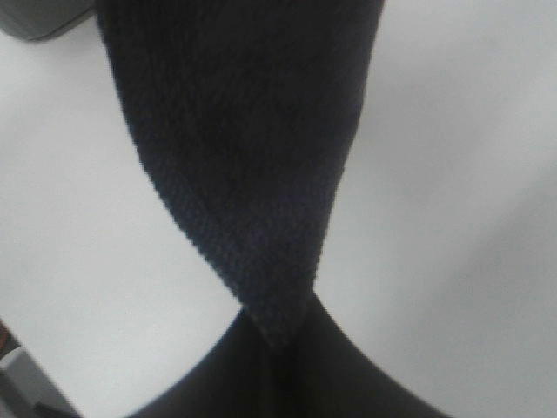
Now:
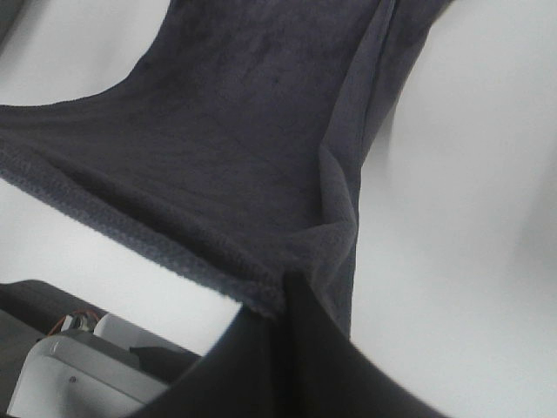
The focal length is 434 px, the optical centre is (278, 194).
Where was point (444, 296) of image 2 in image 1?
out of view
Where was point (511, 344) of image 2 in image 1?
out of view
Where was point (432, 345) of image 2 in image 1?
out of view
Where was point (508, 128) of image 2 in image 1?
out of view
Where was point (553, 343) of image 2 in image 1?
out of view
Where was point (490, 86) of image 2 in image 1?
out of view
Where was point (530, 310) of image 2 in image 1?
out of view
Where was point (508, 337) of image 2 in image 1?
out of view
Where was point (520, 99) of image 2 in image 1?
out of view
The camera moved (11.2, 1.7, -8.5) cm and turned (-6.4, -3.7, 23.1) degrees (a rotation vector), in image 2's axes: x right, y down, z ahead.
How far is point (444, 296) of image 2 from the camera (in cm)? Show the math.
In image 1: out of view, so can't triangulate
Depth: about 39.7 cm
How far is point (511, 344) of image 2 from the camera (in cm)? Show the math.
In image 1: out of view, so can't triangulate
Depth: about 38.6 cm
